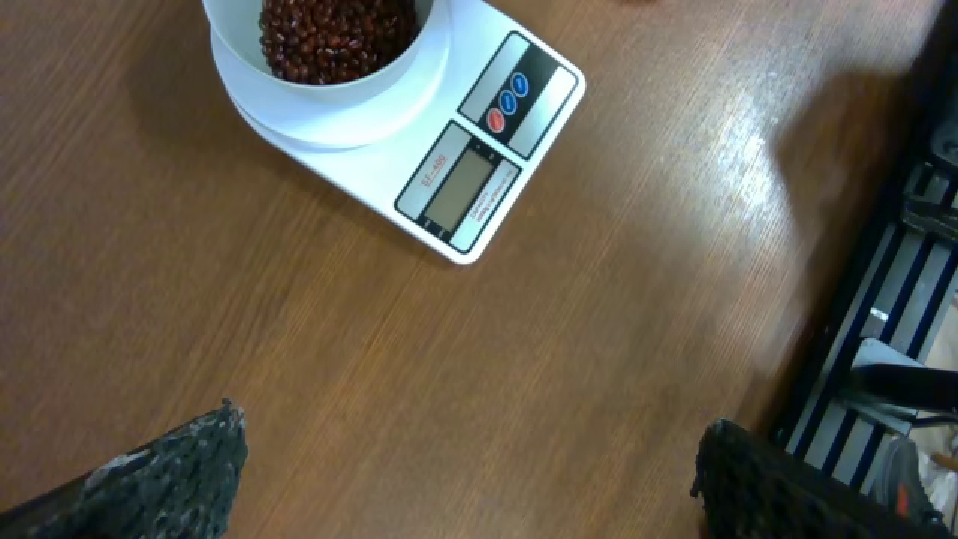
The TCP reaches the bowl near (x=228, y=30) after a tool-frame translation of 129 millimetres to the left, 74 millimetres up and 206 millimetres forward.
In the tool frame, the up-or-down offset from the tool line to the scale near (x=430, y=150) is 5 millimetres up.
The approach depth from the fingertips to the scale is about 236 millimetres.
The lateral shift required before the jaws line up with the scale is 31 millimetres to the left.
